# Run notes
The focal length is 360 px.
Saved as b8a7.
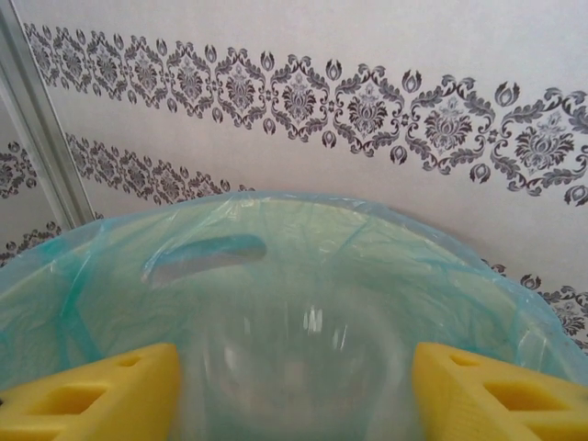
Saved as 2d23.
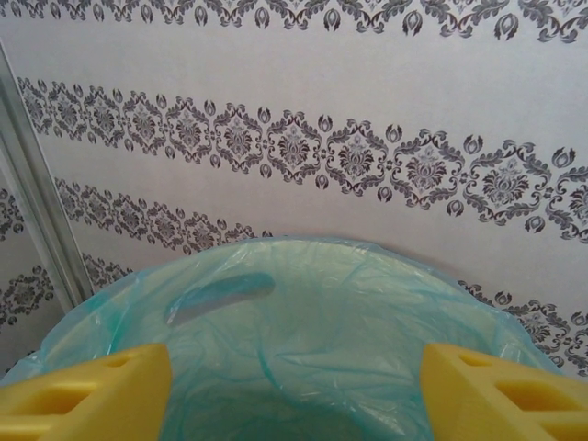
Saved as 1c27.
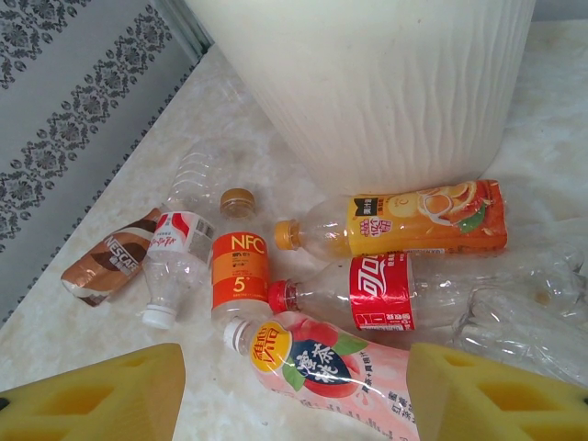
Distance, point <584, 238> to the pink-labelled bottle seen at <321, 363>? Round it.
0.24 meters
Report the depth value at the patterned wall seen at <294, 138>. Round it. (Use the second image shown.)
The camera is 0.33 meters from the patterned wall seen at <294, 138>.
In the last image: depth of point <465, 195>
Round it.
The camera is 0.29 meters from point <465, 195>.
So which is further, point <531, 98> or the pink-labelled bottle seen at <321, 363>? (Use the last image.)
Probably point <531, 98>.
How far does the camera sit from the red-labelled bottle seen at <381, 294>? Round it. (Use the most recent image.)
I'd estimate 0.28 meters.
